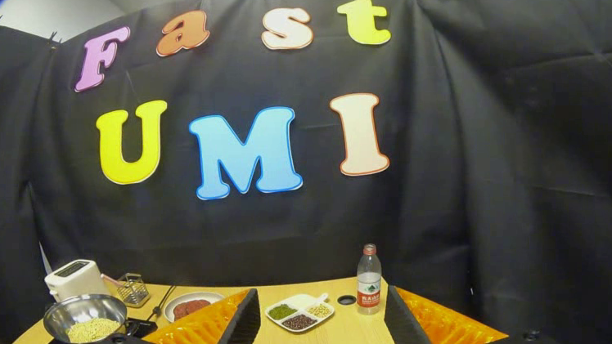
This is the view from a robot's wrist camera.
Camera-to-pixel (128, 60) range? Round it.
76 cm
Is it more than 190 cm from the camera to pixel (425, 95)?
no
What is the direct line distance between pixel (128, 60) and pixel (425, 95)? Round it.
112 cm
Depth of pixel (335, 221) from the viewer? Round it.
84 cm
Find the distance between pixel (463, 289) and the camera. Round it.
75 cm
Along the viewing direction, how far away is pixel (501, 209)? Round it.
60 cm
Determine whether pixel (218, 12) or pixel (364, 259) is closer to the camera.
pixel (364, 259)
